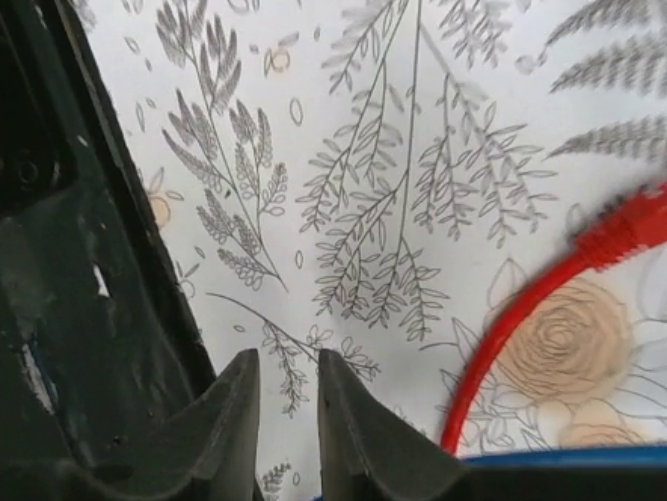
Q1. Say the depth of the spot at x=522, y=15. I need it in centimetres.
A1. Around 17.2 cm.

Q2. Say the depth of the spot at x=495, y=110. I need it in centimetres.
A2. Around 17.7 cm.

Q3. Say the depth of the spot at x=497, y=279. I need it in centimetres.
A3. Around 18.3 cm.

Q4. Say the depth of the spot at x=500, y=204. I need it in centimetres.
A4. Around 18.0 cm.

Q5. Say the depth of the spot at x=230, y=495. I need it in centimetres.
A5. Around 8.5 cm.

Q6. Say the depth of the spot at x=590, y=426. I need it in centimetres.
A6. Around 18.1 cm.

